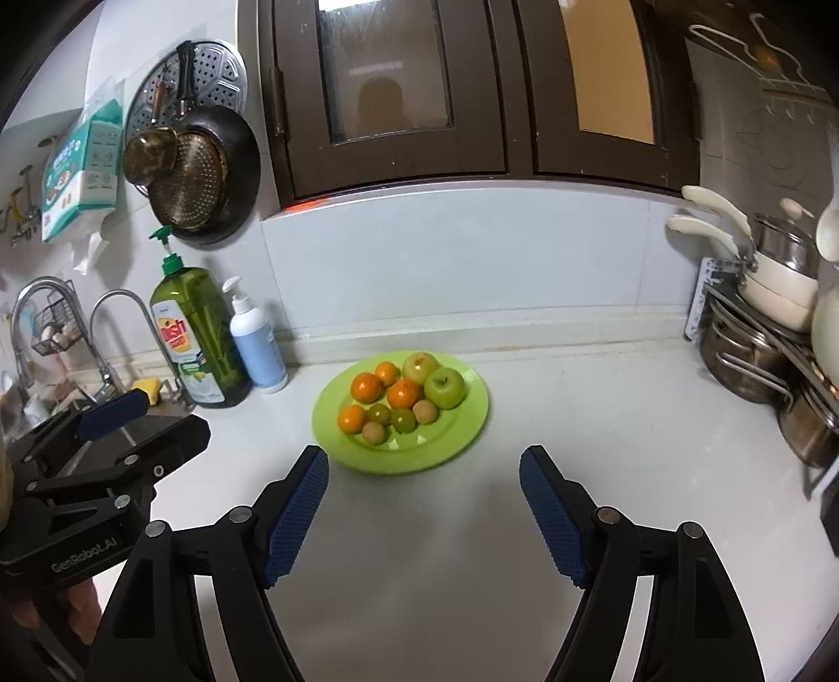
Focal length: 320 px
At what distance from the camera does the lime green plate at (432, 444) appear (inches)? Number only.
13.6
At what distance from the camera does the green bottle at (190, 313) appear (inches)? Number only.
14.0
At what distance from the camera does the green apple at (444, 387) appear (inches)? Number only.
14.8
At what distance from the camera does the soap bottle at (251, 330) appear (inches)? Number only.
16.0
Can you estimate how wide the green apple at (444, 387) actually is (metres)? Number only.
0.048
